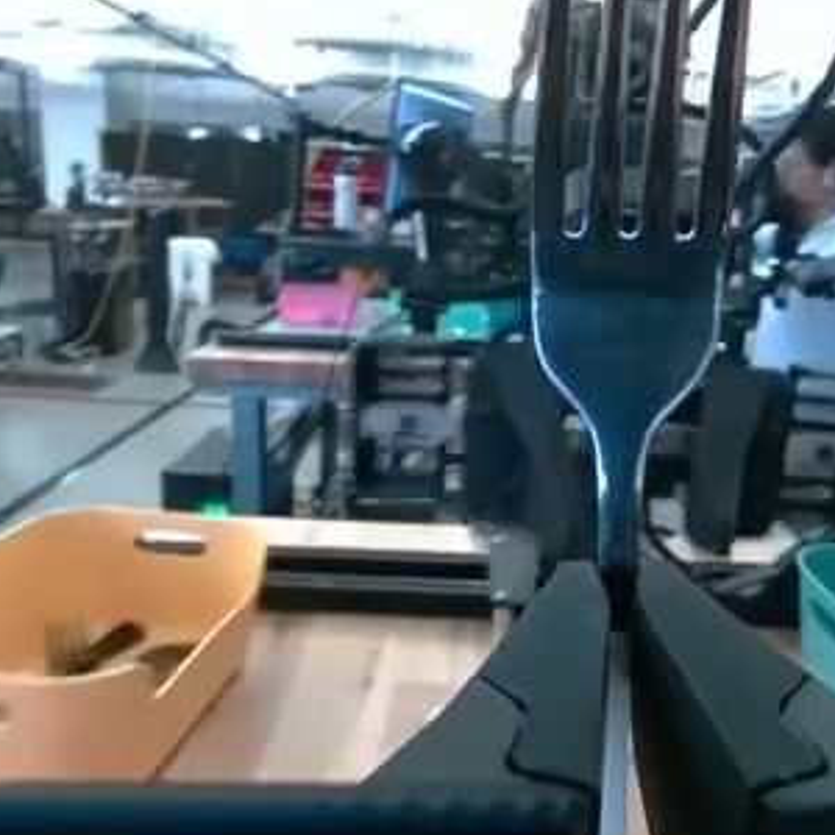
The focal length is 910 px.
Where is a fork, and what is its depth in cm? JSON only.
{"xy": [624, 279], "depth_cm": 11.2}
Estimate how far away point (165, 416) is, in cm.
423.6
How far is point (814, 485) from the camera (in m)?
0.314
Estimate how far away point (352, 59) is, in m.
4.912
